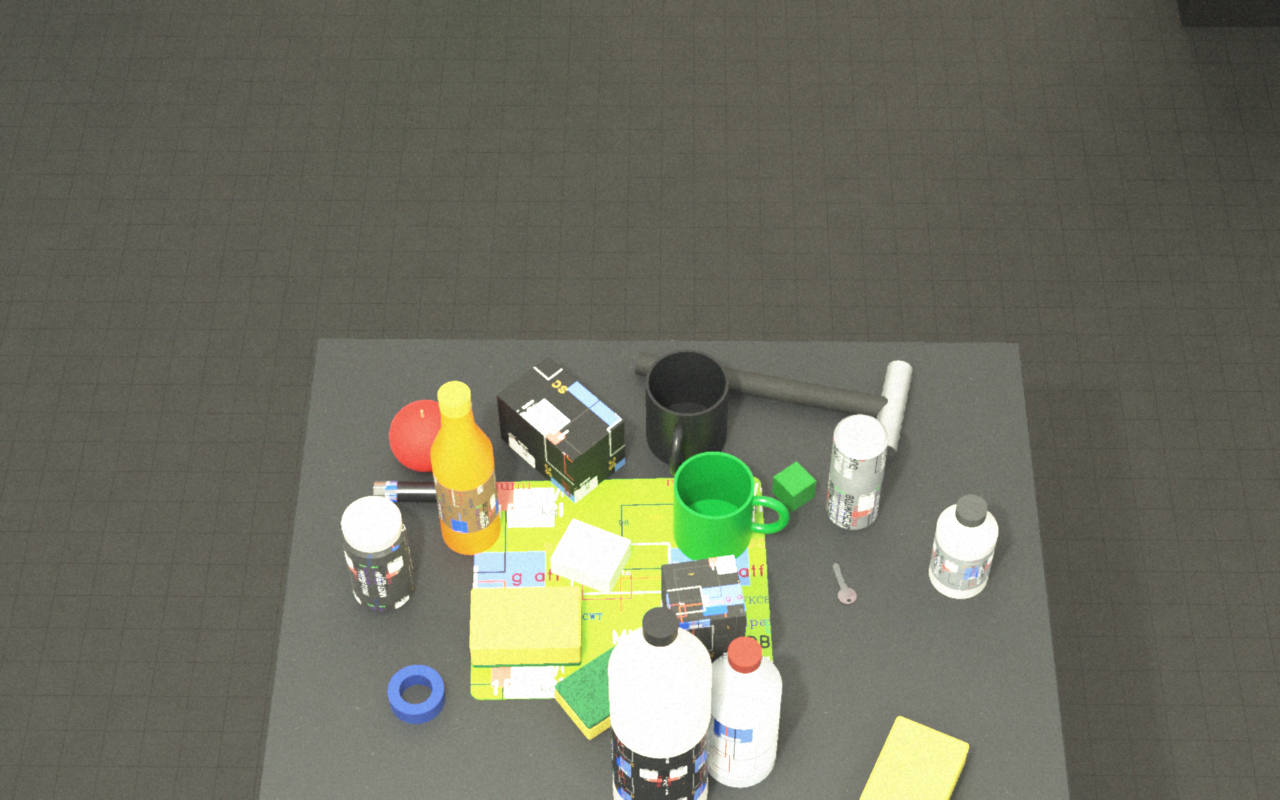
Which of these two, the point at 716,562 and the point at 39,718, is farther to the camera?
the point at 39,718

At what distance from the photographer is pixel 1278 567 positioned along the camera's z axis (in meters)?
3.161

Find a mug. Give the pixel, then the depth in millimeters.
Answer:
(686, 394), 2295 millimeters

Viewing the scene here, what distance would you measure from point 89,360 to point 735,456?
4.874 feet

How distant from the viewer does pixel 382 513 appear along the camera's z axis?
208.6 cm

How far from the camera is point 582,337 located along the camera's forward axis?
11.226 ft

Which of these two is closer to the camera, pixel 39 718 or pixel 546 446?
pixel 546 446

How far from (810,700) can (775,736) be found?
103 millimetres

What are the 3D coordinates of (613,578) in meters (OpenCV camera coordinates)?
(-0.026, 0.177, 2.164)

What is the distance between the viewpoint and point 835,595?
2172 millimetres

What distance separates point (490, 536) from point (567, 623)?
13.9cm

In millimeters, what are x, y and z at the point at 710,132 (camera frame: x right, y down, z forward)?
(119, -450, 3679)

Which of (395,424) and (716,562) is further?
(395,424)

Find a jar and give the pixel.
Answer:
[377, 553]

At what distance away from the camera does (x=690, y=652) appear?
6.001ft

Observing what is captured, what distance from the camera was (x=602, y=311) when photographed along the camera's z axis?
11.326ft

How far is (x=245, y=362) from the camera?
3398 millimetres

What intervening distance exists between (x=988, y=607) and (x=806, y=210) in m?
1.505

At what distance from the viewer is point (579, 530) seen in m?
2.186
